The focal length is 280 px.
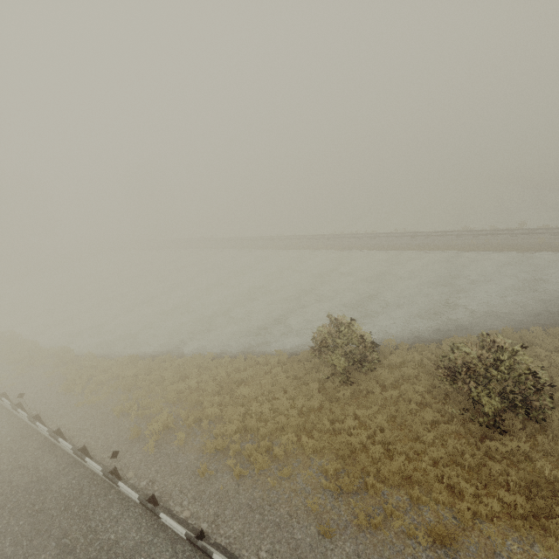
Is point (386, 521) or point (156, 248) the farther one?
point (156, 248)

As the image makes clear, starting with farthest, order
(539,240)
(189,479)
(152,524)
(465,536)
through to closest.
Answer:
(539,240) > (189,479) > (152,524) > (465,536)

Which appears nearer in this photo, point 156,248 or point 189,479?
point 189,479

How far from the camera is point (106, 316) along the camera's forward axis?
26.3 meters

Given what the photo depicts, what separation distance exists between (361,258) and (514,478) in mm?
23549

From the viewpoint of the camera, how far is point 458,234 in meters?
28.5

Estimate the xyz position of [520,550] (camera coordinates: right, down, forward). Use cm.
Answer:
(582, 656, 676)

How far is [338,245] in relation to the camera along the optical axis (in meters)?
33.6

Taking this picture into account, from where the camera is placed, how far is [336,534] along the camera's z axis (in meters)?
7.60

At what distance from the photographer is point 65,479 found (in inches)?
400

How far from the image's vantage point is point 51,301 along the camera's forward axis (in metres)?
33.2

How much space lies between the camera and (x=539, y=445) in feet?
29.8

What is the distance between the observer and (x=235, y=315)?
22.0m

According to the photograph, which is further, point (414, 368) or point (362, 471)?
point (414, 368)

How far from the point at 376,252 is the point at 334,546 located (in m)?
27.1

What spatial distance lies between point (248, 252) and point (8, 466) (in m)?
32.1

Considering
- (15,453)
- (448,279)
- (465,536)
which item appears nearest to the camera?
(465,536)
